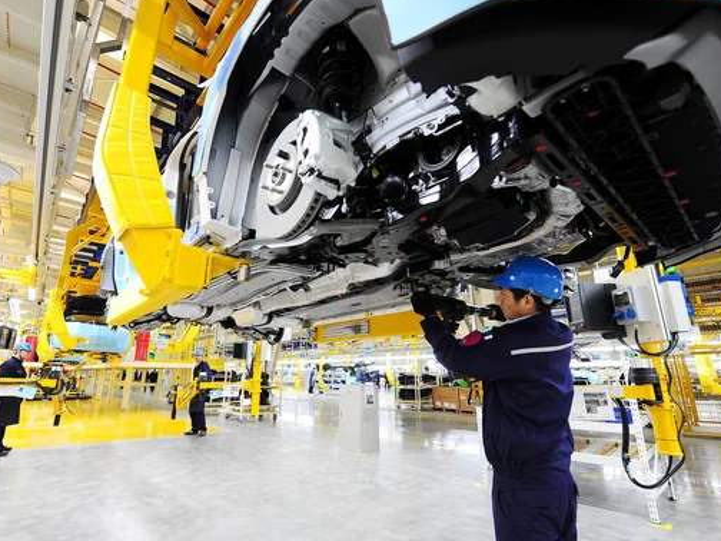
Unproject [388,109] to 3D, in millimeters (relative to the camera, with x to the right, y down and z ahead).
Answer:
(105, -619, 1512)

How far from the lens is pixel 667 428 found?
13.0 ft

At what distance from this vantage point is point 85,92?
128 inches

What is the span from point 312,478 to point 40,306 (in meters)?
15.6

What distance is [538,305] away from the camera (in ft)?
6.02

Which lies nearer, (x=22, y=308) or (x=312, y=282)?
(x=312, y=282)

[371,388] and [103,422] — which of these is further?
[103,422]

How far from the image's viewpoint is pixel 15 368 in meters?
6.10

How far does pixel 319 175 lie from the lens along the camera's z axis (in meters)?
1.49

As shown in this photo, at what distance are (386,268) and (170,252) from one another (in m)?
1.26

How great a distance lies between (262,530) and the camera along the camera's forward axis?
2860mm

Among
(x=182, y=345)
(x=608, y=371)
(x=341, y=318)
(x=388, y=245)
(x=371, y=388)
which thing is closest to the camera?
(x=388, y=245)

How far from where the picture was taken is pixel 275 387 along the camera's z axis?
10839 mm

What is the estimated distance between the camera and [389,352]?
1980cm

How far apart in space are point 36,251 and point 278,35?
6475mm

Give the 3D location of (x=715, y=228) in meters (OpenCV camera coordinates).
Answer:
(1.39, -0.17, 1.58)

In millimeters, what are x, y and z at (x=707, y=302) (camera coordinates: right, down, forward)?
(12234, 1143, 14201)

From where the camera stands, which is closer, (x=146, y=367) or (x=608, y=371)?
(x=146, y=367)

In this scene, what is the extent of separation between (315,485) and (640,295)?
3665 millimetres

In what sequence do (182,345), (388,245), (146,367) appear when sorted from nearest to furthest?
1. (388,245)
2. (182,345)
3. (146,367)

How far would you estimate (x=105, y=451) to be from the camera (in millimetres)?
5740

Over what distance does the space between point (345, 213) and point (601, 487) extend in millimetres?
4702

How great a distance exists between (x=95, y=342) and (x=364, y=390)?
205 inches
